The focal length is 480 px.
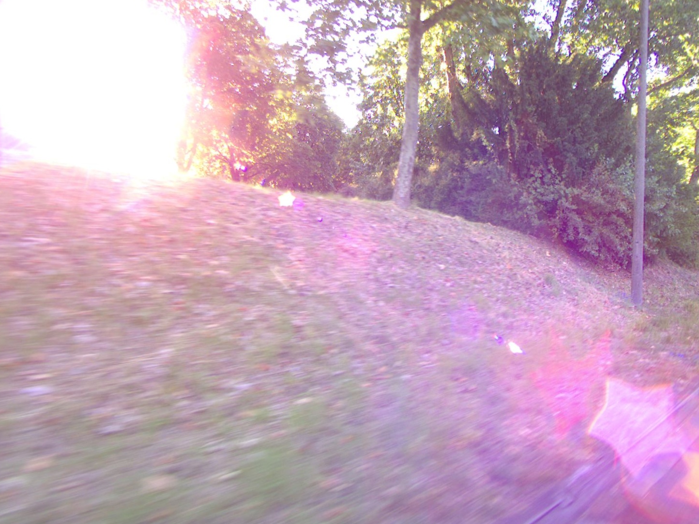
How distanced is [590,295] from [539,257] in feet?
6.48

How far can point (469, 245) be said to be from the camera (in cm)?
1036

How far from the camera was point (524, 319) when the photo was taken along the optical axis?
7.66m

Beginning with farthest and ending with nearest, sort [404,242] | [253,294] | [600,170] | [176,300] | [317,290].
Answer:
[600,170], [404,242], [317,290], [253,294], [176,300]

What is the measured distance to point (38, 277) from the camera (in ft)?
15.8

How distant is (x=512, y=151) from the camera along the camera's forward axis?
599 inches

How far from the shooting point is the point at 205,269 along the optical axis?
5.95 metres

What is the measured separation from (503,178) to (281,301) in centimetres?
1097

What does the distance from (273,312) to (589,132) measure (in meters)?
13.7

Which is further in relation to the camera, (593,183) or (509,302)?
(593,183)

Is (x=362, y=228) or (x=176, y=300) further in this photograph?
(x=362, y=228)

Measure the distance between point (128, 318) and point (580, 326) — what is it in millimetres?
6607

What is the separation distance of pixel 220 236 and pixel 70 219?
6.01ft

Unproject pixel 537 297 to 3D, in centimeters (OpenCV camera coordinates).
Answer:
(364, 65, 916)

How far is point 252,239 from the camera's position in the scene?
7.23 m

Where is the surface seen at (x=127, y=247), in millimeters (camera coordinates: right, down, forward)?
(-2698, -179, 5967)

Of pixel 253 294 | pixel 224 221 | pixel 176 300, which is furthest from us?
pixel 224 221

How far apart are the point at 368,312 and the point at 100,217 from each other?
3.68 meters

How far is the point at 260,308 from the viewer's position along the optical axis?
5492 millimetres

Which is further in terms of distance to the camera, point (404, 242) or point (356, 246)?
point (404, 242)

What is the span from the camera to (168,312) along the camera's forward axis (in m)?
4.97

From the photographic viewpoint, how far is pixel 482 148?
1699 cm

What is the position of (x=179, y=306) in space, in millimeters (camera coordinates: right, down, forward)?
(-1771, 439, 5108)
